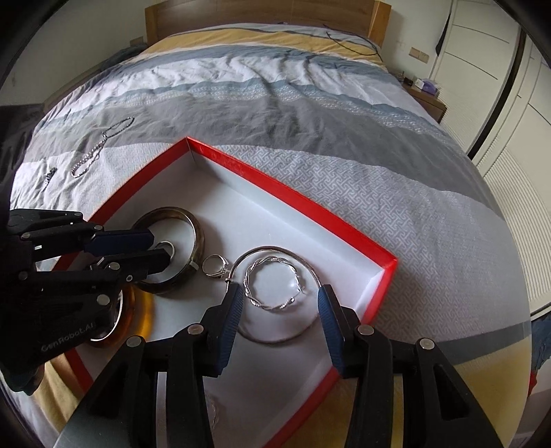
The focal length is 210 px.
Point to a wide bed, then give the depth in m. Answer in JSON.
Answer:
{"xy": [275, 114], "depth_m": 0.262}

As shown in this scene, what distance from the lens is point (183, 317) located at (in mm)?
131

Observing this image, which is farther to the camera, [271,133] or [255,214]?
[271,133]

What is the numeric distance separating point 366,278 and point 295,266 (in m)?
0.053

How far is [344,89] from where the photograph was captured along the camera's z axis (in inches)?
15.38

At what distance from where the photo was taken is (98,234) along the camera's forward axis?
0.106 m

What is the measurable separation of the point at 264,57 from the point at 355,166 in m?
0.629

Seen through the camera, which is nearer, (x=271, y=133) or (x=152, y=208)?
(x=152, y=208)

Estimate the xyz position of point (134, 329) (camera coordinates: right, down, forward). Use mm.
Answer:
(-109, 70, 120)

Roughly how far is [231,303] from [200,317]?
0.182 ft

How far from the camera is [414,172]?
223mm

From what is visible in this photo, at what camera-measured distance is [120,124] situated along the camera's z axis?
0.265m

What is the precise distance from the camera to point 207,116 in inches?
10.11

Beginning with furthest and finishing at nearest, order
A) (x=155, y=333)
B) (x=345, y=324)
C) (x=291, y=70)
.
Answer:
(x=291, y=70) → (x=155, y=333) → (x=345, y=324)

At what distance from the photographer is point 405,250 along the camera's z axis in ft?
0.524

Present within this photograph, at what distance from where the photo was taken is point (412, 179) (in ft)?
0.695

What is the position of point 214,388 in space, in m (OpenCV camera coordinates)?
(-0.043, 0.100, 0.108)

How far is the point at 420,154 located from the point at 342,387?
31.5 centimetres

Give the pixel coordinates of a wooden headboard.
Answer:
(261, 13)
